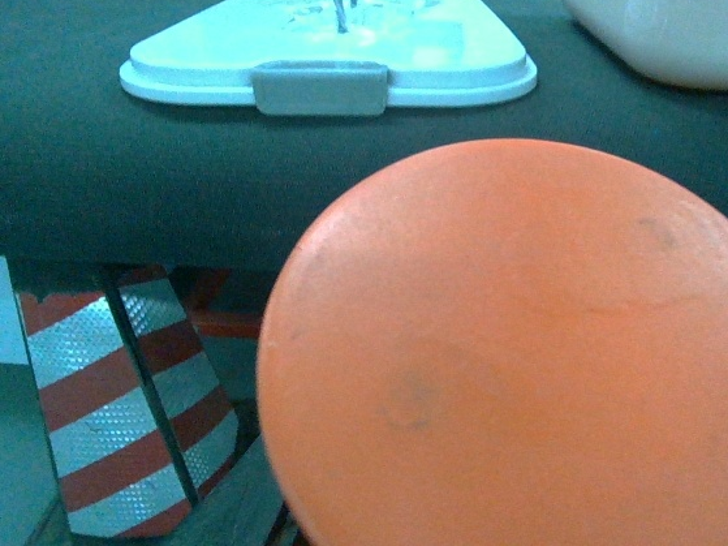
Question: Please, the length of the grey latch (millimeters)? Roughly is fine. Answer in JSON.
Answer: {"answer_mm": 64}

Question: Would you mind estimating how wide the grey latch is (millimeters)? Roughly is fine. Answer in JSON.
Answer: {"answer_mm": 28}

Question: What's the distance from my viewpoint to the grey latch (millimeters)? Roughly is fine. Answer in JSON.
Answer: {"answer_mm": 249}

